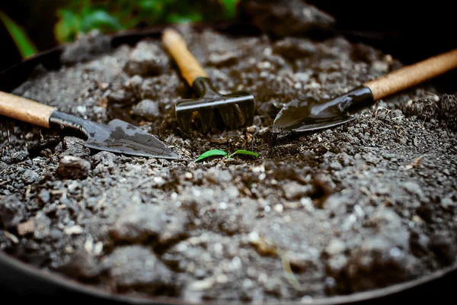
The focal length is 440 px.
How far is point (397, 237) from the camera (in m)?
0.23
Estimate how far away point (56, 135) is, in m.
0.33
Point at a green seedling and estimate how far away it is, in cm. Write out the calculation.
Position in the image: (225, 153)
Endpoints: (195, 159), (257, 153)
Span in pixels = √((257 − 195)² + (159 − 153)²) = 62 px
Actual span ≈ 4.3 cm
Depth = focal length × actual span ÷ span in pixels = 440 × 4.3 ÷ 62 = 30.5 cm
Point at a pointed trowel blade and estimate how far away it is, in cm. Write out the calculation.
Position in the image: (126, 140)
Endpoints: (87, 131), (179, 155)
Span in pixels = √((179 − 87)² + (155 − 131)²) = 95 px
Actual span ≈ 6.7 cm
Depth = focal length × actual span ÷ span in pixels = 440 × 6.7 ÷ 95 = 31.0 cm
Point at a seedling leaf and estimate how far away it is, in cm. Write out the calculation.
Position in the image: (211, 154)
Endpoints: (195, 159), (226, 152)
Span in pixels = √((226 − 195)² + (159 − 152)²) = 32 px
Actual span ≈ 2.2 cm
Depth = focal length × actual span ÷ span in pixels = 440 × 2.2 ÷ 32 = 30.3 cm
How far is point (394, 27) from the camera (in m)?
0.44
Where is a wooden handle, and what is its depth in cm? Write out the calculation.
Position in the image: (182, 56)
Endpoints: (165, 29), (196, 78)
Span in pixels = √((196 − 165)² + (78 − 29)²) = 58 px
Actual span ≈ 5.2 cm
Depth = focal length × actual span ÷ span in pixels = 440 × 5.2 ÷ 58 = 39.4 cm
